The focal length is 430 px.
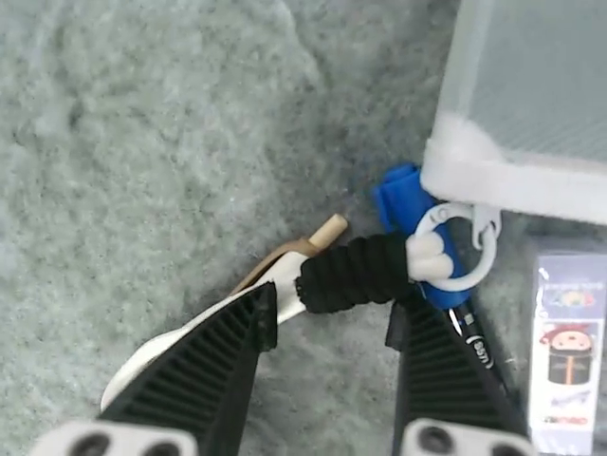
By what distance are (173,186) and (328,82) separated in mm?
64

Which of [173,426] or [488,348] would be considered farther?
[488,348]

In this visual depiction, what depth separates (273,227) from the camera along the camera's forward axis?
14.0 cm

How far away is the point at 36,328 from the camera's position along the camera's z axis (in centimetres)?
18.3

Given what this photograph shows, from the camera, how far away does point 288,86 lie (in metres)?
0.126

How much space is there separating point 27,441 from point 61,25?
19.2 cm

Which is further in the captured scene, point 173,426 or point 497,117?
point 497,117

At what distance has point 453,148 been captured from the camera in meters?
0.115

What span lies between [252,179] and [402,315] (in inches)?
2.47

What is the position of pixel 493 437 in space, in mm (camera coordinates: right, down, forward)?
(32, 36, 75)

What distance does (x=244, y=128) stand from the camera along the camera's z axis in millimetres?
134

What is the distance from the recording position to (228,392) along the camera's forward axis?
0.301 feet

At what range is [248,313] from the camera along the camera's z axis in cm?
11.7

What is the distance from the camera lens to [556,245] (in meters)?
0.117

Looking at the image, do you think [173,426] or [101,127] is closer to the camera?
[173,426]

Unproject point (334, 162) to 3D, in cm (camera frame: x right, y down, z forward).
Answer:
(0.7, -2.0, 12.8)

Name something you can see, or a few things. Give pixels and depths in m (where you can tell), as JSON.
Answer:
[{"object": "pen", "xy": [403, 196], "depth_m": 0.120}, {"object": "pouch", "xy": [531, 85], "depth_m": 0.108}, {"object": "wooden stick", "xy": [327, 228], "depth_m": 0.132}, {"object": "black woven cord", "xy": [357, 270]}]

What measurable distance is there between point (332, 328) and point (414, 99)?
0.254ft
